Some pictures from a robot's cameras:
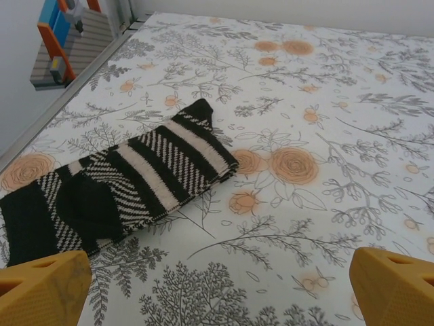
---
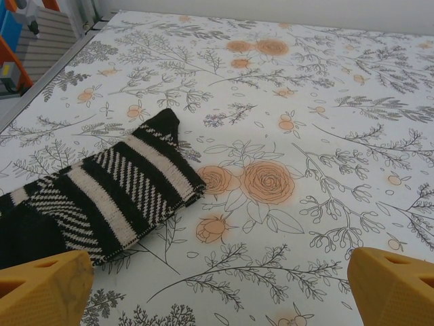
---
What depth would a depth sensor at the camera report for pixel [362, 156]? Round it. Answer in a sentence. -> I'd say 22 centimeters.
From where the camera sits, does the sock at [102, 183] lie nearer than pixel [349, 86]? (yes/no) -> Yes
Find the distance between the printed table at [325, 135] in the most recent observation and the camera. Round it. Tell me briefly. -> Maybe 23 centimeters.
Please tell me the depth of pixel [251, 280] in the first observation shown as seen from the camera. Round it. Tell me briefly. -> 16 centimeters or so.
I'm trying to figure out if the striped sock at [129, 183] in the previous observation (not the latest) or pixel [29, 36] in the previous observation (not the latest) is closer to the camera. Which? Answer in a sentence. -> The striped sock at [129, 183] in the previous observation (not the latest) is closest.
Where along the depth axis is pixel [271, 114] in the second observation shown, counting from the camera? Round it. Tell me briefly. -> About 25 centimeters.
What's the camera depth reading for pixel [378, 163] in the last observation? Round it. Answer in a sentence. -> The depth is 21 centimeters.
